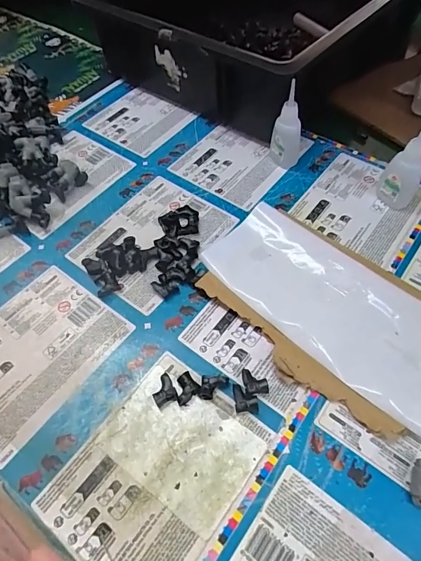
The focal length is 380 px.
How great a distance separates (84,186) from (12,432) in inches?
9.72

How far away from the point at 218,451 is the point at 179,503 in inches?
1.56

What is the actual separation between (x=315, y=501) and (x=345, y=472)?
27 mm

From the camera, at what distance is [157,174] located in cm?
41.0

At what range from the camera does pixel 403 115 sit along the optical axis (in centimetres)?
45.0

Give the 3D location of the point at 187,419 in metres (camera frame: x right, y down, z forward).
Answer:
(-0.016, 0.099, 0.268)

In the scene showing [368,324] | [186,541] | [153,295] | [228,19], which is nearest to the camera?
[186,541]

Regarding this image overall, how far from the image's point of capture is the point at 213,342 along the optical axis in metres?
0.30

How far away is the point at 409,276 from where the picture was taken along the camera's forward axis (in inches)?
12.65

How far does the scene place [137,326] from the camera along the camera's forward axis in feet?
1.01

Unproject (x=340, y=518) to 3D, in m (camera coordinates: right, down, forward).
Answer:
(0.080, 0.147, 0.231)

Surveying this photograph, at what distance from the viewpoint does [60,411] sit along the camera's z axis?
275 millimetres

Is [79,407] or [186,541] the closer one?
[186,541]

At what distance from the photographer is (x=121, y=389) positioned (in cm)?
28.3

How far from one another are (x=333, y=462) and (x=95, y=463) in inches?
6.30

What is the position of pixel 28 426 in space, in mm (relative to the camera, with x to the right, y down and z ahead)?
(-131, 105, 270)

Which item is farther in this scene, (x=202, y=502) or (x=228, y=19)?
(x=228, y=19)

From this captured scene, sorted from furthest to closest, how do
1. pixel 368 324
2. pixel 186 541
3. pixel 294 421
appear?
1. pixel 368 324
2. pixel 294 421
3. pixel 186 541

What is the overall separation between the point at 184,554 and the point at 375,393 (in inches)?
6.36

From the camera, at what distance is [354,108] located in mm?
453

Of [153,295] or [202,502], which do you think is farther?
[153,295]

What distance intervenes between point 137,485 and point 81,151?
13.97 inches

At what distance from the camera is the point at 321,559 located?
0.726 ft
